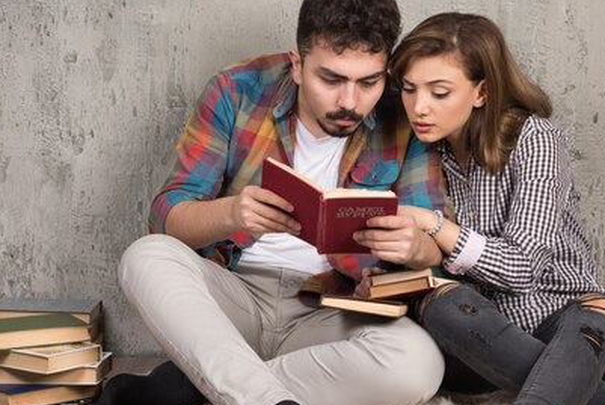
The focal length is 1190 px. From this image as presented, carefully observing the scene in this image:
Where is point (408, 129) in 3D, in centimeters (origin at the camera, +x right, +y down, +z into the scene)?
(27, -19, 302)

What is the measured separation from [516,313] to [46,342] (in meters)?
1.12

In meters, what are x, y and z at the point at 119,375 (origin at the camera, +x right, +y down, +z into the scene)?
(-0.44, 0.41, 2.85)

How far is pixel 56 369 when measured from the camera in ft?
8.96

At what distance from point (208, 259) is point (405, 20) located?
911mm

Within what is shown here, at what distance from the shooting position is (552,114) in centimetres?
339

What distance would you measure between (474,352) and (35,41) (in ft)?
5.01

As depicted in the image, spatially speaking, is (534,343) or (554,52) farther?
(554,52)

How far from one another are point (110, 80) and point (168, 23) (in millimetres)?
229

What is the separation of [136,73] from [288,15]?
0.46 meters

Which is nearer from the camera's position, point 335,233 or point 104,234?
point 335,233

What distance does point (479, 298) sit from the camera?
275cm

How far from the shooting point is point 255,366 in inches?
97.7

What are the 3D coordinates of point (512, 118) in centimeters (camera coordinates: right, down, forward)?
(51, -20, 292)

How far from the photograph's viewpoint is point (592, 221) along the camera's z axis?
135 inches

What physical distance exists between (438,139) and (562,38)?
2.21 ft

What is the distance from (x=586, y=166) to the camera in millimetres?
3420

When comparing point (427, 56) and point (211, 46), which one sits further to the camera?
point (211, 46)

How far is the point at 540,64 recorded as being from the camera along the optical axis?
3369 millimetres

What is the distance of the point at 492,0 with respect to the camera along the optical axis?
335 centimetres

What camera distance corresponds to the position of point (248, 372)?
97.0 inches
